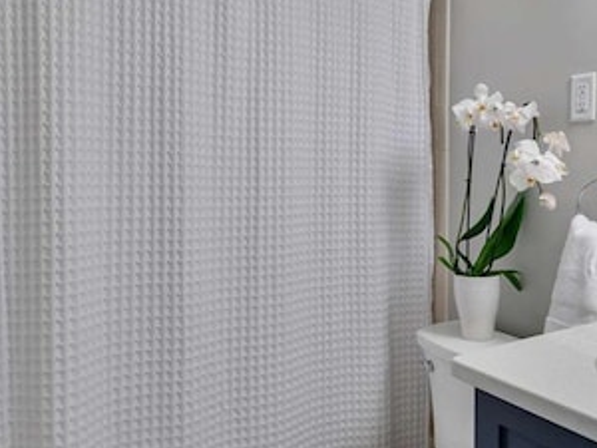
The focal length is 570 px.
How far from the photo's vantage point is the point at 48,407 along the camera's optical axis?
1.41 metres

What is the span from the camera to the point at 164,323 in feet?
4.92

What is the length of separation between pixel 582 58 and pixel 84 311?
1.30 meters

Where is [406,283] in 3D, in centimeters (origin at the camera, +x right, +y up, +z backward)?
(34, -18, -175)

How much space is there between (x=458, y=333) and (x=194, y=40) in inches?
39.9

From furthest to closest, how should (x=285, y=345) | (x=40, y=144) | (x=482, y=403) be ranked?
(x=285, y=345)
(x=40, y=144)
(x=482, y=403)

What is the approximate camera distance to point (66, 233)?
1.40 meters

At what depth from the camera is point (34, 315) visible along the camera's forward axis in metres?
1.41

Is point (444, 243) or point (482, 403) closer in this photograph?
point (482, 403)

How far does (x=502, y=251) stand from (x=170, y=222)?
84 cm

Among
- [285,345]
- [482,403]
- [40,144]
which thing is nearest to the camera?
[482,403]

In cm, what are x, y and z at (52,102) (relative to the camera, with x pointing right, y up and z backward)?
(-52, 27, -138)

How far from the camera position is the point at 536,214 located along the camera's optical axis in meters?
1.42

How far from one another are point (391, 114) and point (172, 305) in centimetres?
80

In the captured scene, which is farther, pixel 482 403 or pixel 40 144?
pixel 40 144

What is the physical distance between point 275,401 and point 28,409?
55 centimetres

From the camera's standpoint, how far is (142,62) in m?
1.45

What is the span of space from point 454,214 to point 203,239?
2.45ft

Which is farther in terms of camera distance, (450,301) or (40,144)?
(450,301)

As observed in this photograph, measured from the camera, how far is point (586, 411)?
2.22ft

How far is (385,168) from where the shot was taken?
169 centimetres

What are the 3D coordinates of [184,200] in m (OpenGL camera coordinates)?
(-0.26, 0.06, -1.49)
